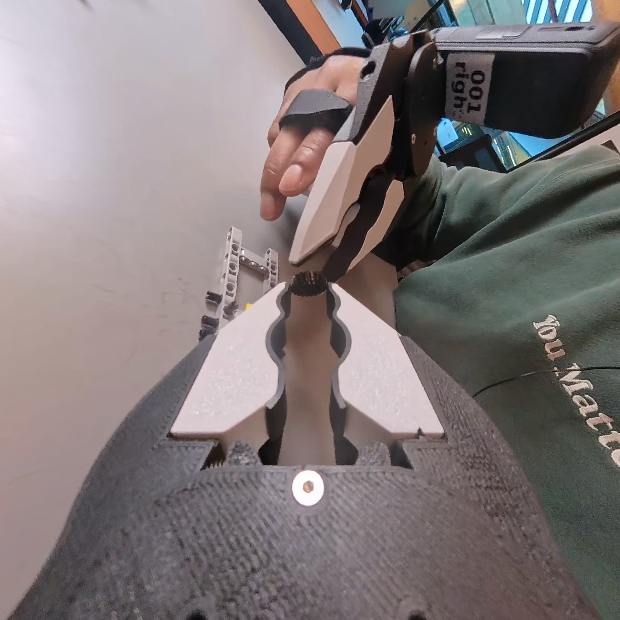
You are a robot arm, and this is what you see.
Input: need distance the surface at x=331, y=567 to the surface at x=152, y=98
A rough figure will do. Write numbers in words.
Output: twenty-six centimetres
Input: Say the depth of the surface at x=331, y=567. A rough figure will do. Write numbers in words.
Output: four centimetres
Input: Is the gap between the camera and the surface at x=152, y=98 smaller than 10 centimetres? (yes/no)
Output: no
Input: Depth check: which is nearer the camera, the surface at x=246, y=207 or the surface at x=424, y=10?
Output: the surface at x=246, y=207
